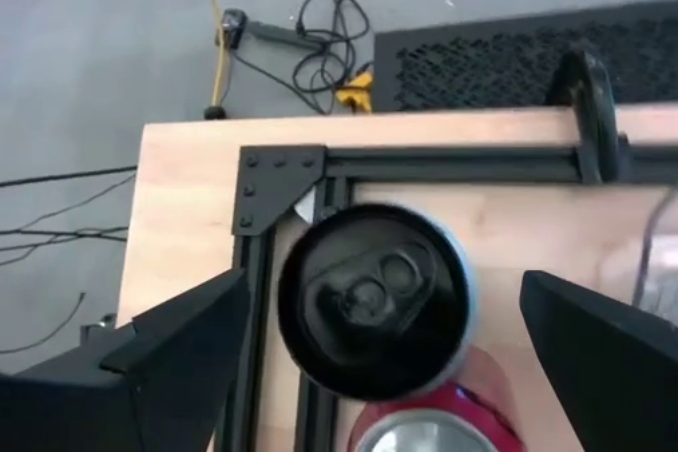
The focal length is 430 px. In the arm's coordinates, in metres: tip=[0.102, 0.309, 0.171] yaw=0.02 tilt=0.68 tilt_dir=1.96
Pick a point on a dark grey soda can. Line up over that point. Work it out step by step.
Dark grey soda can: at (380, 302)
Going straight down, the gripper lands at: (393, 294)
Offset right in the picture ~ -0.004 m
Offset up in the picture ~ -0.002 m
Picture right, in the arm's axes = (cos(yaw), sin(yaw)) = (cos(0.02), sin(0.02)) = (1.000, 0.020)
Picture up, in the arm's axes = (-sin(yaw), cos(yaw)) = (-0.020, 1.000)
Move = offset right * picture right + offset up * picture up = -0.004 * (1.000, 0.020) + (-0.002) * (-0.020, 1.000) = (-0.004, -0.002) m
Target = tip + move = (0.102, 0.309) + (-0.004, -0.002) = (0.098, 0.307) m
Length of the move = sqrt((-0.004)**2 + (-0.002)**2) = 0.004 m
Lined up to begin with (within 0.02 m)? 0.004 < 0.02, so yes
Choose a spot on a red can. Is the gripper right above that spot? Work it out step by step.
Red can: at (429, 429)
Going straight down, the gripper lands at: (393, 294)
Offset right in the picture ~ 0.004 m
Offset up in the picture ~ -0.040 m
Picture right, in the arm's axes = (cos(yaw), sin(yaw)) = (cos(0.02), sin(0.02)) = (1.000, 0.020)
Picture up, in the arm's axes = (-sin(yaw), cos(yaw)) = (-0.020, 1.000)
Move = offset right * picture right + offset up * picture up = 0.004 * (1.000, 0.020) + (-0.040) * (-0.020, 1.000) = (0.005, -0.040) m
Target = tip + move = (0.102, 0.309) + (0.005, -0.040) = (0.107, 0.269) m
Length of the move = sqrt(0.005**2 + (-0.040)**2) = 0.040 m
Lined up (within 0.02 m)? 0.040 >= 0.02, so no
